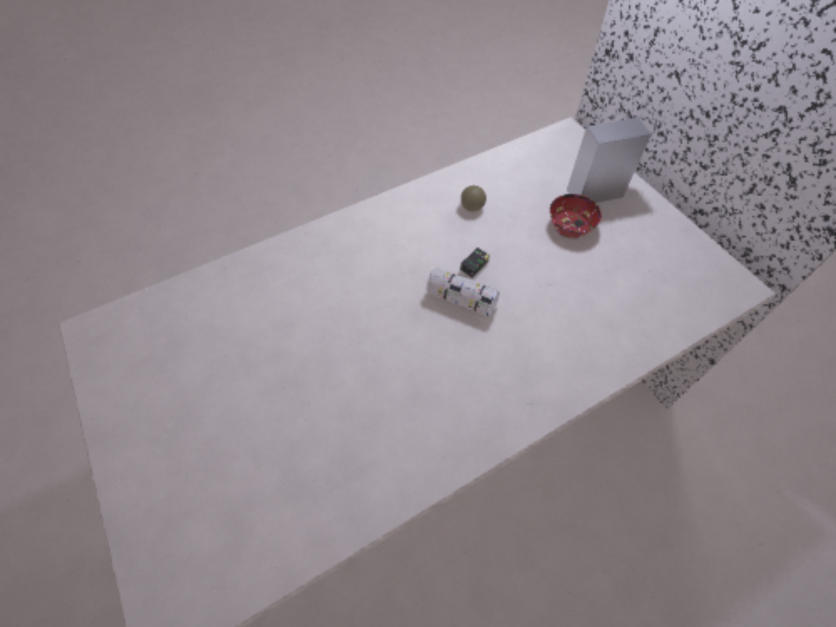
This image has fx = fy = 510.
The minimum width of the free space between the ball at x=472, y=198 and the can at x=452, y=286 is 0.18 metres.
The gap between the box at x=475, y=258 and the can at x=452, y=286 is 0.03 metres.
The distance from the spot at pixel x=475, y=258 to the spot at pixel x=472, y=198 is 0.14 metres.
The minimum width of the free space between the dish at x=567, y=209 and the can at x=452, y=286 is 0.21 metres.
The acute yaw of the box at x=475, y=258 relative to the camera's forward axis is 42 degrees.
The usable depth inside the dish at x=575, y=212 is 0.04 metres.
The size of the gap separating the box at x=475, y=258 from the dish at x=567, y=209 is 0.16 metres.
